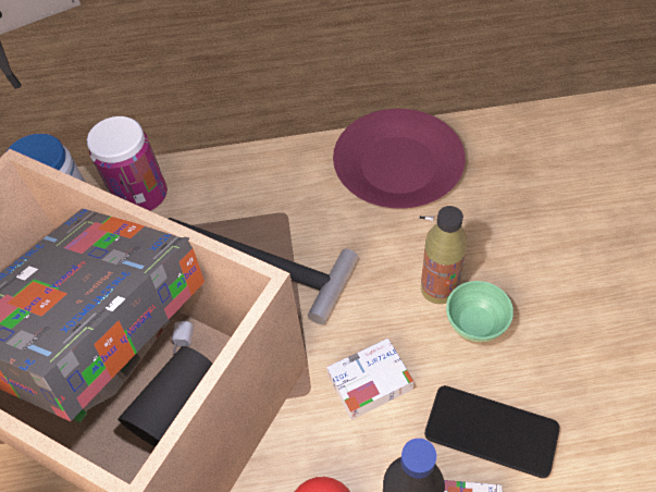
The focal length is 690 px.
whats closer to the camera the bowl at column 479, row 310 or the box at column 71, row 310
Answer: box
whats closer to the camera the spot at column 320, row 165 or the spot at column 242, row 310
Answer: spot at column 242, row 310
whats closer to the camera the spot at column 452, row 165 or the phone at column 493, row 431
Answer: phone at column 493, row 431
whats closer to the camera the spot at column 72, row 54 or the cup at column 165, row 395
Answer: cup at column 165, row 395
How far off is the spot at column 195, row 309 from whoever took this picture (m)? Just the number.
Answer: 0.893
